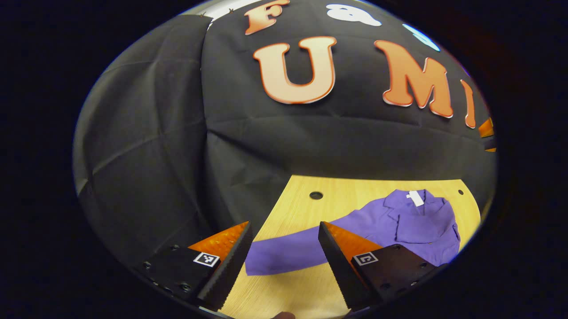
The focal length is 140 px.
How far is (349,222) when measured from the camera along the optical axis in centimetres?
41.2

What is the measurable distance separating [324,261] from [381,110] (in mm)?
595

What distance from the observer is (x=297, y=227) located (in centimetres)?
41.8

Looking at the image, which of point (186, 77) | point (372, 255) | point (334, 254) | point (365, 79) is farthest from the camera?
point (186, 77)

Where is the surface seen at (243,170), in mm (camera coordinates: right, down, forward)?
(-224, 44, 781)

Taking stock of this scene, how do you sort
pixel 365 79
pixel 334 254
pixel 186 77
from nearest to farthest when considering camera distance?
pixel 334 254
pixel 365 79
pixel 186 77

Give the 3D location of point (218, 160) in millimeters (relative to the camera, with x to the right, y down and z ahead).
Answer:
(-371, -21, 747)

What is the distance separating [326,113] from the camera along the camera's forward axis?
49.9 centimetres

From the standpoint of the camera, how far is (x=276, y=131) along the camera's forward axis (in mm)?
616

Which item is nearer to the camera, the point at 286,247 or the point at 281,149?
the point at 286,247

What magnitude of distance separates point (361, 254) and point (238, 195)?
2.752 feet

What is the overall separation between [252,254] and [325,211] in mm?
303

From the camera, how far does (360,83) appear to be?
1.230ft

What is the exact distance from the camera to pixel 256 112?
23.16 inches

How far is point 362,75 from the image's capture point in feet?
1.157

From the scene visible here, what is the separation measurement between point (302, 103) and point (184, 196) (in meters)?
0.712

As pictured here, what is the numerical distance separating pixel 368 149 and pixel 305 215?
399 millimetres

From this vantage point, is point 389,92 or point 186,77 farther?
point 186,77

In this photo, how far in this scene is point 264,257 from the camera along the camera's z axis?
1.022 feet

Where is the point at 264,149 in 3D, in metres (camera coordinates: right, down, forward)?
(-0.092, -0.081, 0.691)

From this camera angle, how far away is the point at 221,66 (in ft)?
1.591

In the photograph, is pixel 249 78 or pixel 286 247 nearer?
pixel 286 247

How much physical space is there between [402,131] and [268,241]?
673 millimetres
